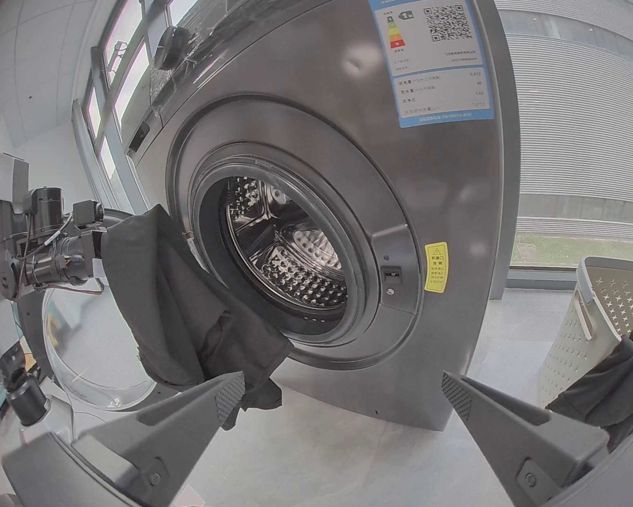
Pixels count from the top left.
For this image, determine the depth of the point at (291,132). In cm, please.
Roughly 18.4 cm from the viewpoint.
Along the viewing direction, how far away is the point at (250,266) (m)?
That's 0.473 m.
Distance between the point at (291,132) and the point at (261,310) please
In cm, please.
Roughly 35.0 cm in a straight line.
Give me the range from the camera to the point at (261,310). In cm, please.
It's roughly 43.2 cm from the lens.
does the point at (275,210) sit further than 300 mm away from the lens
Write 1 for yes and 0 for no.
1
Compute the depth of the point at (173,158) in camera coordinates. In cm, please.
About 28.6 cm from the camera.
